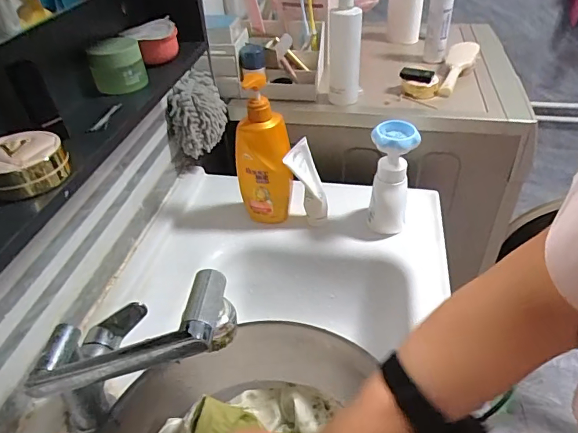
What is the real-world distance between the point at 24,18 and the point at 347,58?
69.28 inches

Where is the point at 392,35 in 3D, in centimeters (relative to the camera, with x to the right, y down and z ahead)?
(26.6, -46.5, 111.0)

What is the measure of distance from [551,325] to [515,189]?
63.8 cm

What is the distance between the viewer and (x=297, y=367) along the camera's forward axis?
0.589 m

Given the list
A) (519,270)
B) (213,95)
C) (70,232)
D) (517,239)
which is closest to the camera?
(519,270)

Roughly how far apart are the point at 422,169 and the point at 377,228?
0.231 m

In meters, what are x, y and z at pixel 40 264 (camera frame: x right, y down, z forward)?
(-0.292, 0.057, 0.524)

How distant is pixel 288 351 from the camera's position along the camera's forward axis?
0.581 meters

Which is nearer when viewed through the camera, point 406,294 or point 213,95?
point 406,294

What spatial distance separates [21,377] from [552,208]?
1031mm

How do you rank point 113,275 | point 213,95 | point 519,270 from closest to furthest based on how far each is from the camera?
point 519,270 < point 113,275 < point 213,95

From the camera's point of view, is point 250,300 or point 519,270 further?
point 250,300

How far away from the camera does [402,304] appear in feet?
2.395

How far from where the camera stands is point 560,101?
2.168 m

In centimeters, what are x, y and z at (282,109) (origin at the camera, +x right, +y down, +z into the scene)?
(-1.2, -21.9, 89.3)

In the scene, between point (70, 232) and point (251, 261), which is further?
point (251, 261)

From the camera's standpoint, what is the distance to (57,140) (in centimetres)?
40.1

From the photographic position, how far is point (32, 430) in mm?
508

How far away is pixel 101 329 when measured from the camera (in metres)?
0.531

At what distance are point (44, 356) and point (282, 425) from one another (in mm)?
292

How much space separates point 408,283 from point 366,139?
1.049ft

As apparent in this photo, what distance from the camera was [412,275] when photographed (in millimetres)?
729

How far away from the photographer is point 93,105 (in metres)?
0.548
